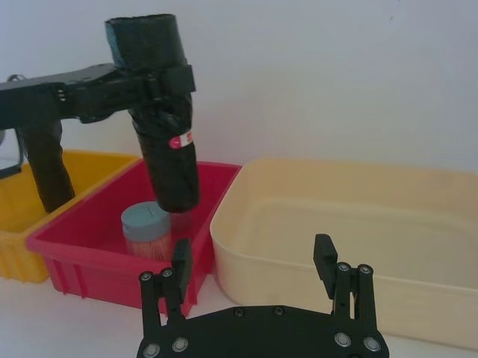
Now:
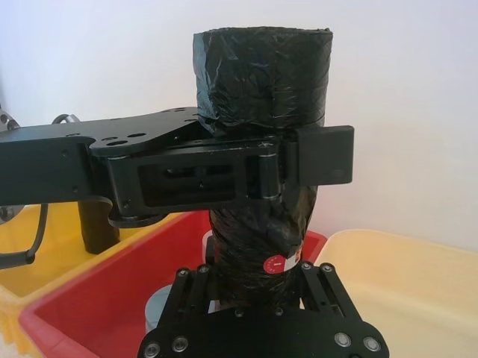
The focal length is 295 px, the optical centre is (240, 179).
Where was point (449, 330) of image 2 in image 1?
[326, 211]
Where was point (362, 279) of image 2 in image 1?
[271, 192]
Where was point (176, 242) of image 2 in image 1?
[127, 190]
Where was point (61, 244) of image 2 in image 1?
[20, 211]
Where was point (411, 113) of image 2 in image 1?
[287, 68]
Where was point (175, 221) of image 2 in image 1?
[123, 172]
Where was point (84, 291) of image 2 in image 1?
[65, 226]
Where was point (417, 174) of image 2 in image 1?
[298, 112]
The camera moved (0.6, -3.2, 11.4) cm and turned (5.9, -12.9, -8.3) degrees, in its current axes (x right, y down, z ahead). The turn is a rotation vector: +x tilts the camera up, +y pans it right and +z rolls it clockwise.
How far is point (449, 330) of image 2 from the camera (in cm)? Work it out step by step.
Match in image 1: (326, 211)
Lens distortion: small
With the camera's turn undone = (326, 211) rotated by (-5.9, 12.9, 8.3) degrees = (398, 266)
Shift in y = 266 - 330 = -64 px
Pixels from centre = 266 - 179 = 87 px
Depth = (focal length × move down - pixels from centre × move ahead) / shift = (295 × (-3.2) - 87 × 11.4) / (-64) = (-944 - 991.8) / (-64) = -1935.8 / (-64) = 30.2 cm
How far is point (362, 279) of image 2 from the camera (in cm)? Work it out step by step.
Match in image 1: (271, 192)
Lens distortion: small
With the camera's turn undone = (271, 192) rotated by (-5.9, 12.9, 8.3) degrees = (337, 234)
Shift in y = 234 - 279 = -45 px
Pixels from centre = 234 - 179 = 55 px
Depth = (focal length × move down - pixels from centre × move ahead) / shift = (295 × (-3.2) - 55 × 11.4) / (-45) = (-944 - 627) / (-45) = -1571 / (-45) = 34.9 cm
